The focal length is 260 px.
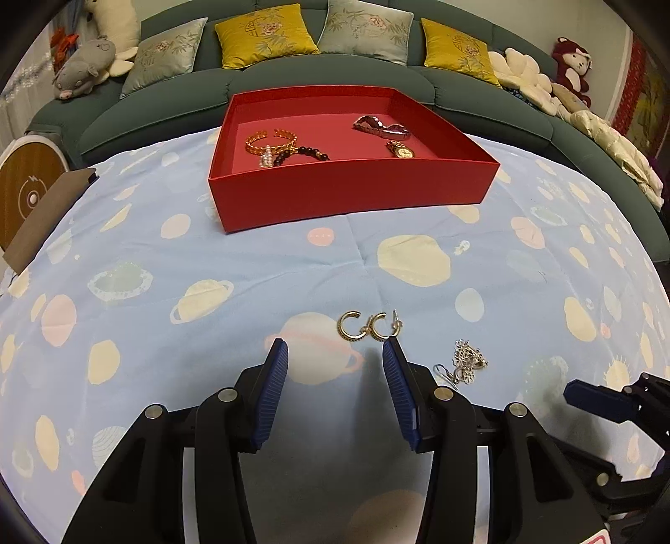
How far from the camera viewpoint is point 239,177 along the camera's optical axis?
0.14m

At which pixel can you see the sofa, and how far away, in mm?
[292,79], 634 mm

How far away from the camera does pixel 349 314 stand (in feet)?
0.49

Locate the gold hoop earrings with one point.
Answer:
(369, 327)

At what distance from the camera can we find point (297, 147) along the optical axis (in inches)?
10.36

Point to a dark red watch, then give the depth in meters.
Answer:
[381,125], 0.286 meters

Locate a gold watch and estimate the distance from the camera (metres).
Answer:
[401, 151], 0.251 metres

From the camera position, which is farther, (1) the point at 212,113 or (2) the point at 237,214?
(1) the point at 212,113

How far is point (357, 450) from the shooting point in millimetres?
107

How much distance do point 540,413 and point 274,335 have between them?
17.8 cm

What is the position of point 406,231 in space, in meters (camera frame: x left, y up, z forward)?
(-0.054, 0.038, 0.192)

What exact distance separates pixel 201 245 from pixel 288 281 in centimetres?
7.9

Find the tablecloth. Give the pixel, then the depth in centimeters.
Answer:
(209,272), 16.2 centimeters

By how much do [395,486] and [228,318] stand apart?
0.13 m

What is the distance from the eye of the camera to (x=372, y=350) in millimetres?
139

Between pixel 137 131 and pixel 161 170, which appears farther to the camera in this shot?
pixel 137 131

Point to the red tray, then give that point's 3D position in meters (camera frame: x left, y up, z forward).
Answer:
(356, 196), at (-0.015, 0.063, 0.186)

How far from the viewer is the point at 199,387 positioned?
0.12 metres

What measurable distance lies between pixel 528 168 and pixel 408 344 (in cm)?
38.7

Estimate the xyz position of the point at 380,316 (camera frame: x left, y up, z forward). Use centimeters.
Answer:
(-2.5, -2.1, 15.0)

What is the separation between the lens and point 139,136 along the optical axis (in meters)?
0.61

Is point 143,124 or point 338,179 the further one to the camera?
point 143,124

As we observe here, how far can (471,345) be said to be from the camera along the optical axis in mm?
142
